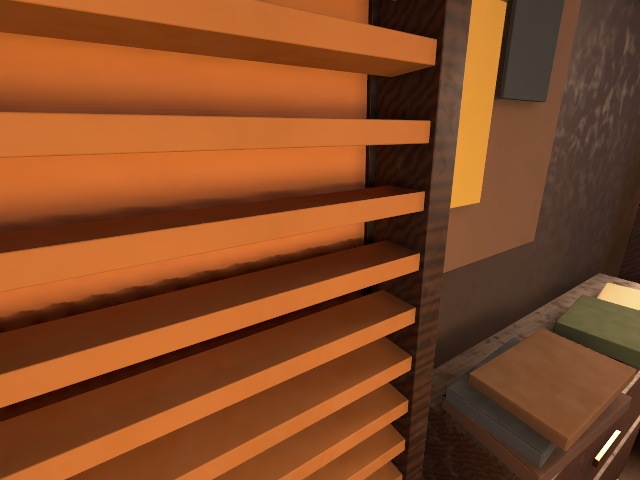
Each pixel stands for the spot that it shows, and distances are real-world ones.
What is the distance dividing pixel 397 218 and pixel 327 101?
0.216 m

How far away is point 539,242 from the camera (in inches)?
46.82

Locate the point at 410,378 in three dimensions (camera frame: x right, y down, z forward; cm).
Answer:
(16.3, 24.9, 54.4)

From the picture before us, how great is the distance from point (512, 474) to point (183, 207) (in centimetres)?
77.3

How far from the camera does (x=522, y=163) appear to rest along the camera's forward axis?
0.715m

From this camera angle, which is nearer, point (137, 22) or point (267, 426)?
point (137, 22)

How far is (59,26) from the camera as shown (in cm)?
23.8

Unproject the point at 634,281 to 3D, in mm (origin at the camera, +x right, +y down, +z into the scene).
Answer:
(1537, 203, 1481)

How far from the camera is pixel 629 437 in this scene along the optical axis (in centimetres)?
127.6

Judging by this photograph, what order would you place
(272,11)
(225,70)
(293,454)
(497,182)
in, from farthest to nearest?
(497,182), (293,454), (225,70), (272,11)

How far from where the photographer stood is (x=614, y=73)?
1.168 meters

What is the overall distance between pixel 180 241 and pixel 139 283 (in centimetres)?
16.1

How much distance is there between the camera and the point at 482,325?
3.645ft

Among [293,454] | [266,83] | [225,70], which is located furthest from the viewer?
[293,454]

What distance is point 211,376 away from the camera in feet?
1.193

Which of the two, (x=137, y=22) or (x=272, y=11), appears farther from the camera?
(x=272, y=11)

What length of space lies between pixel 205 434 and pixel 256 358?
0.122 metres

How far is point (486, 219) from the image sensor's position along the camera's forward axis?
2.276 ft

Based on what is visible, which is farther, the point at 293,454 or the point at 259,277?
the point at 293,454

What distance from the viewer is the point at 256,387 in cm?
37.1

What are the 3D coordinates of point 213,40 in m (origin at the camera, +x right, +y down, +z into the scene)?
(-0.098, -0.183, 0.278)

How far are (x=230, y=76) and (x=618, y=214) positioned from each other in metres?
2.090

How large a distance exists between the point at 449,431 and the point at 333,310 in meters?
0.483
